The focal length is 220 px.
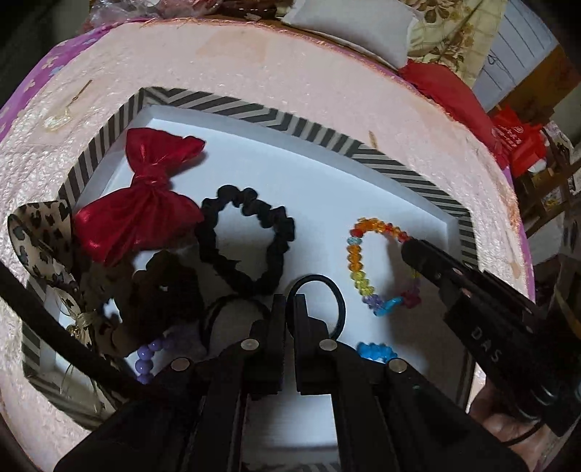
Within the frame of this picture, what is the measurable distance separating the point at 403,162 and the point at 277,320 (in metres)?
0.23

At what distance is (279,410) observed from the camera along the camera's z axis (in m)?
0.11

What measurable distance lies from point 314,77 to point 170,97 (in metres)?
0.20

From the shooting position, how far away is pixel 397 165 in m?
0.16

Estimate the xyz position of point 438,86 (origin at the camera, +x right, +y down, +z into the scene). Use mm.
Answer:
(389, -414, 381)

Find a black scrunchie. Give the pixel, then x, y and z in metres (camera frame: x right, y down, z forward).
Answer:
[247, 236], at (-0.028, -0.005, 0.139)

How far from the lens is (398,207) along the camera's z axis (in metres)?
0.19

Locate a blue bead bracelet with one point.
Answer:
(374,350)

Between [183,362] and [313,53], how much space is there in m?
0.42

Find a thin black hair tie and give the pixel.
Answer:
(339, 300)

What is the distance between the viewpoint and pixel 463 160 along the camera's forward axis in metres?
0.29

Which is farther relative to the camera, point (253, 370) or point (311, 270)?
point (311, 270)

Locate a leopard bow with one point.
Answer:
(39, 239)

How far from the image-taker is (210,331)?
0.12 metres

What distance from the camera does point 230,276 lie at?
11.9cm

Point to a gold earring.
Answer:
(63, 112)

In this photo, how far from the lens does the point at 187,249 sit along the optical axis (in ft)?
0.41

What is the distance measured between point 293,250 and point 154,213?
0.291 feet

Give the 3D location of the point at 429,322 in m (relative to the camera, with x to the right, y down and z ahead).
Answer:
(0.122, 0.069, 0.161)

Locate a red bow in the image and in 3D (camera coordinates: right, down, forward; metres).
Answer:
(145,196), at (-0.084, -0.027, 0.107)

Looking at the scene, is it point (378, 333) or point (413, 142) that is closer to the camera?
point (378, 333)

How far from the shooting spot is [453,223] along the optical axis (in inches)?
7.72

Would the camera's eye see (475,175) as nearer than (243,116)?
No
